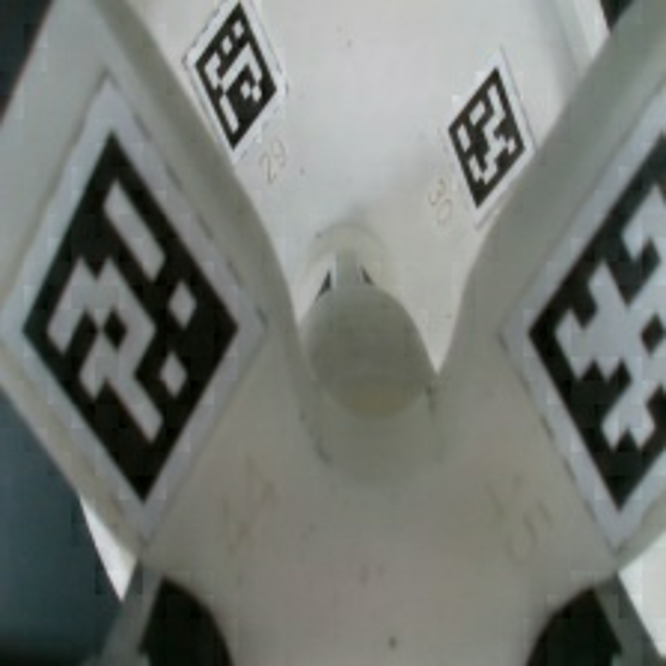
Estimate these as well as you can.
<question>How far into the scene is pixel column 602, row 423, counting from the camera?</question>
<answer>Approx. 6.0 centimeters.</answer>
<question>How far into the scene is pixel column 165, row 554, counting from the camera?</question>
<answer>Approx. 6.4 centimeters.</answer>
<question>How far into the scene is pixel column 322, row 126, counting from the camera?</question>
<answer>Approx. 16.6 centimeters.</answer>
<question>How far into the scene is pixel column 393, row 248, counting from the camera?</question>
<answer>Approx. 17.3 centimeters.</answer>
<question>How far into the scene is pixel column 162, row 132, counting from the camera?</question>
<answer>Approx. 5.3 centimeters.</answer>
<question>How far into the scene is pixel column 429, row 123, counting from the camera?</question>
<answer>Approx. 16.7 centimeters.</answer>
